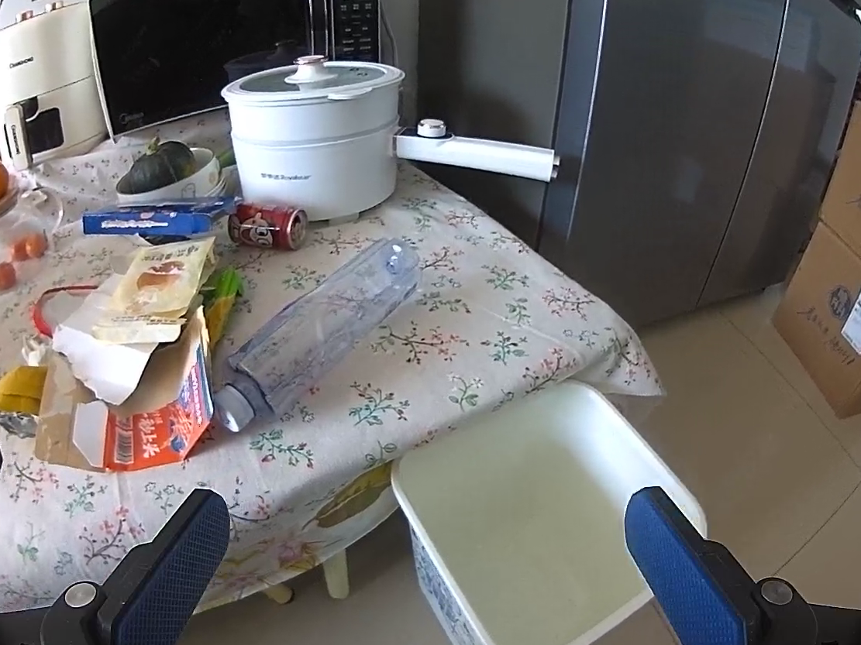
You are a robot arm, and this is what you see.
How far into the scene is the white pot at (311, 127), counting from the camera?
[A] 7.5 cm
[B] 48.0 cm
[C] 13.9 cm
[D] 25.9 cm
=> B
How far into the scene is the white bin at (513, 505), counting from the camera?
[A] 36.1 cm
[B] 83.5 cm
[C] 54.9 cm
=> C
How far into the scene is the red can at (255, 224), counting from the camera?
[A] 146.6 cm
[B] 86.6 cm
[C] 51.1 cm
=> C
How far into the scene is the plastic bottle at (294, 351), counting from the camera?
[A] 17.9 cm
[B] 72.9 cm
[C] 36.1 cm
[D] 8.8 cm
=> C
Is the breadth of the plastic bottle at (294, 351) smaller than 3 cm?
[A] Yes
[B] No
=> B
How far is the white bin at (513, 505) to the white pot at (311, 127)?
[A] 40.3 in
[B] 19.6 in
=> B
